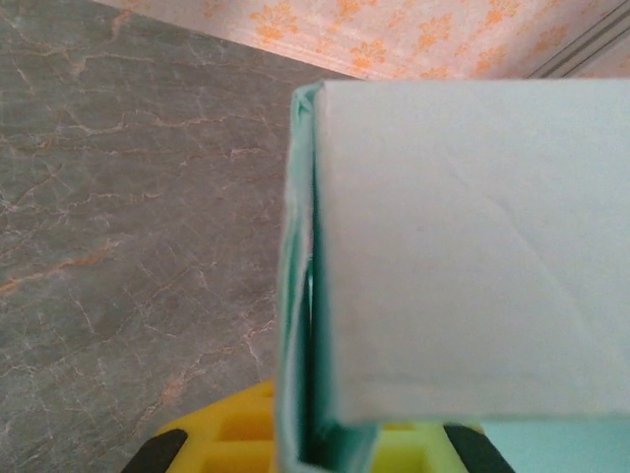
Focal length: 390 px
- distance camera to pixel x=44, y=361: 8.4 inches.
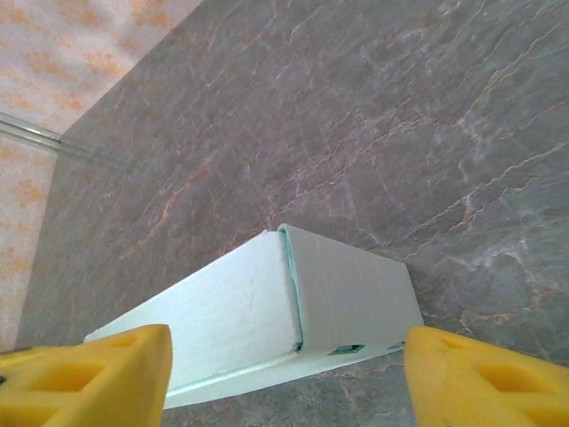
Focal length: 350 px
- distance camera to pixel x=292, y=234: 4.7 inches.
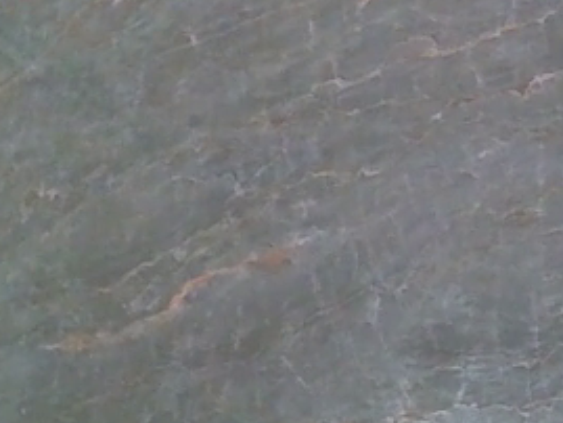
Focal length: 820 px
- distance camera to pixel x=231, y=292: 16.9 inches.
